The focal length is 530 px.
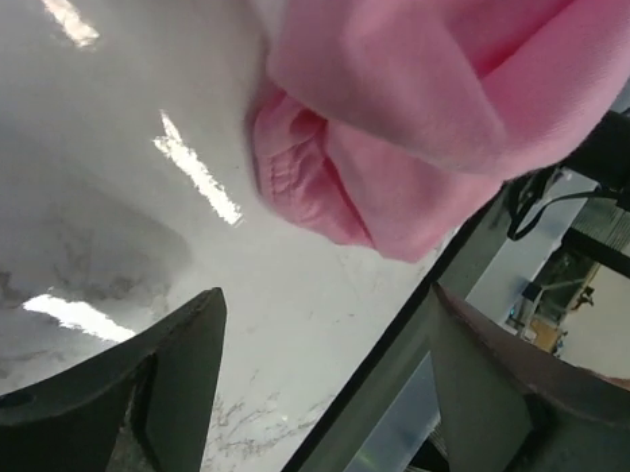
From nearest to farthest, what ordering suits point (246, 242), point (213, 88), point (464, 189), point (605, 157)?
point (213, 88), point (464, 189), point (246, 242), point (605, 157)

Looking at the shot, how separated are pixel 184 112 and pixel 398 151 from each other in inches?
2.25

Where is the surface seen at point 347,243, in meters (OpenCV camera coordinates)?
(0.011, 0.003, 0.184)

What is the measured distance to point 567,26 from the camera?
112 millimetres

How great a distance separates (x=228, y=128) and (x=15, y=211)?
56 millimetres

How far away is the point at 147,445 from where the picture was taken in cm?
8.8

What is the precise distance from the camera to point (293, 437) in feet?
1.070

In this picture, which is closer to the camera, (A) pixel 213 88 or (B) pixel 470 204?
(A) pixel 213 88

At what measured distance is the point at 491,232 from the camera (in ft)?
1.502

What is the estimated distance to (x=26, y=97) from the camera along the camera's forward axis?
0.096 meters

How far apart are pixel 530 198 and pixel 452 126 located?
41.1cm

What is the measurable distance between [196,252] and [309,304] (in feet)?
0.305

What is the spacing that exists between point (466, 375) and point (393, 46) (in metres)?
0.065

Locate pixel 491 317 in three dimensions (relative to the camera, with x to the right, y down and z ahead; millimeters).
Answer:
(253, 117, 751)

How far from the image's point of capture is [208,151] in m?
0.139

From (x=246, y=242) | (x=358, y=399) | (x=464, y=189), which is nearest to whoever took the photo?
(x=464, y=189)

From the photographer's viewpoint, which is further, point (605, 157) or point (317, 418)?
point (605, 157)

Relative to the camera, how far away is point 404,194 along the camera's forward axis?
153mm

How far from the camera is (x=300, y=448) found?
35.2 centimetres

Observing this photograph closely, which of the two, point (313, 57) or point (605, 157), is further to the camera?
point (605, 157)

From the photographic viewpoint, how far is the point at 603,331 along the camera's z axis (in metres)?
3.914

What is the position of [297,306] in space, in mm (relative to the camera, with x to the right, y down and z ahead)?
(-8, 31, 233)

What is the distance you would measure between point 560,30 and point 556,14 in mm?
10
